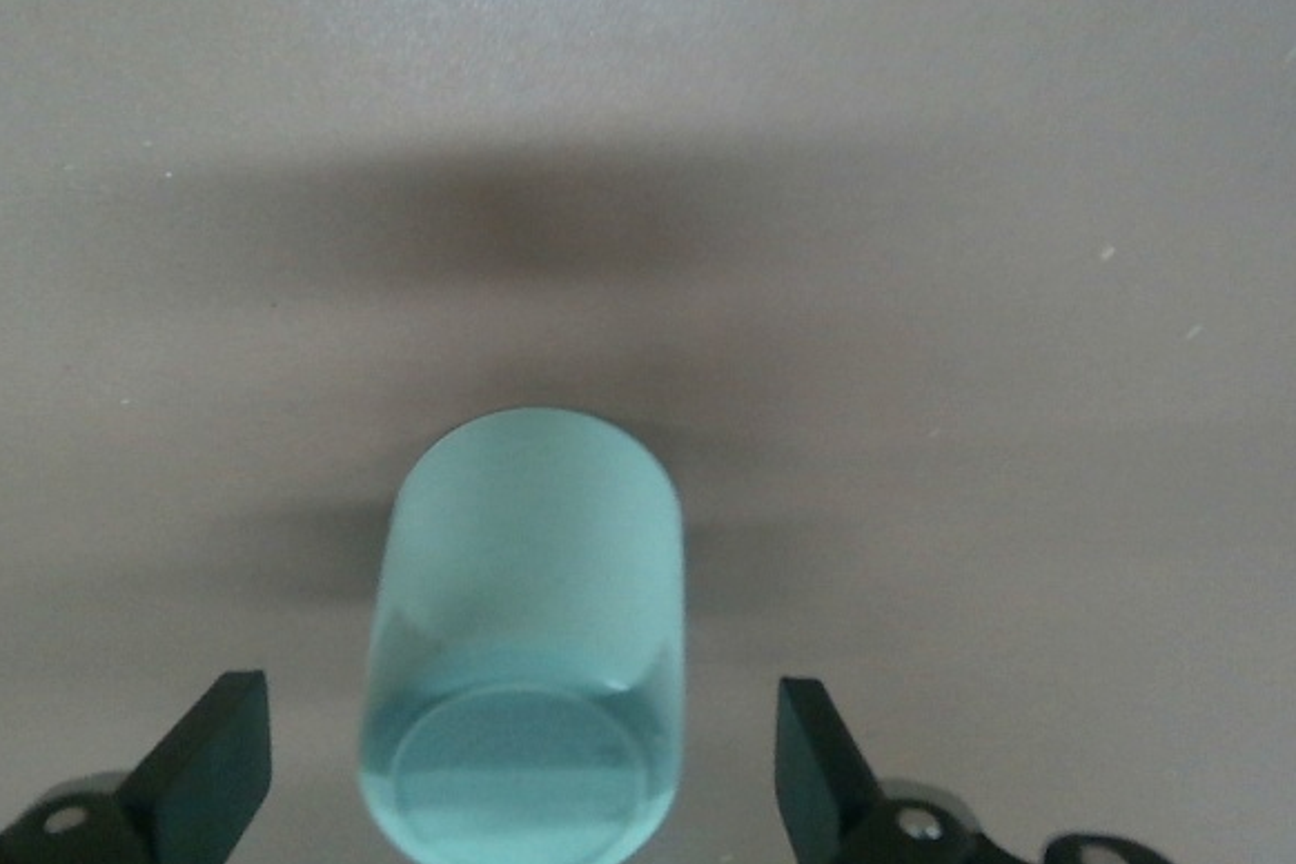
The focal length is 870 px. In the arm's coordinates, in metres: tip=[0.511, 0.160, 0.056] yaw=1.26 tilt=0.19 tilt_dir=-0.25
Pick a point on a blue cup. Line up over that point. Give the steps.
Blue cup: pixel (522, 735)
Where the gripper would land: (532, 697)
Error right in the image ~ -0.001 m
Error up in the image ~ 0.009 m, after correcting for the viewing angle (in raw pixels, the point is below the landing spot)
Image right, in the arm's axes = (cos(yaw), sin(yaw)) = (cos(1.26), sin(1.26)) = (0.306, 0.952)
Image up, in the arm's axes = (-sin(yaw), cos(yaw)) = (-0.952, 0.306)
Move = error right * image right + error up * image up = -0.001 * (0.306, 0.952) + 0.009 * (-0.952, 0.306) = (-0.009, 0.002) m
Target = tip + move = (0.511, 0.160) + (-0.009, 0.002) = (0.502, 0.162) m
Length of the move = sqrt((-0.009)**2 + 0.002**2) = 0.009 m
Already lined up (within 0.02 m)? 0.009 < 0.02, so yes
